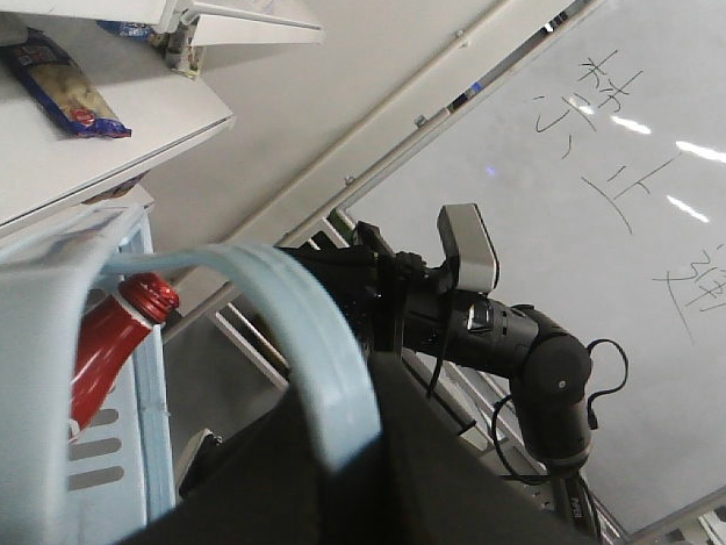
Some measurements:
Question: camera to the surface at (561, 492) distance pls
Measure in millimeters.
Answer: Approximately 519 millimeters

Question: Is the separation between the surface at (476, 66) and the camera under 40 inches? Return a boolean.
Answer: False

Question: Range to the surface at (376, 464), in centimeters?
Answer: Approximately 8.3 centimeters

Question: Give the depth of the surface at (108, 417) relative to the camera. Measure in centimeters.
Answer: Approximately 28.6 centimeters

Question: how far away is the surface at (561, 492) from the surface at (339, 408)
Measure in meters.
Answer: Approximately 0.501 meters

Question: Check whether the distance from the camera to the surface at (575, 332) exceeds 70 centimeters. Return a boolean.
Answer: True

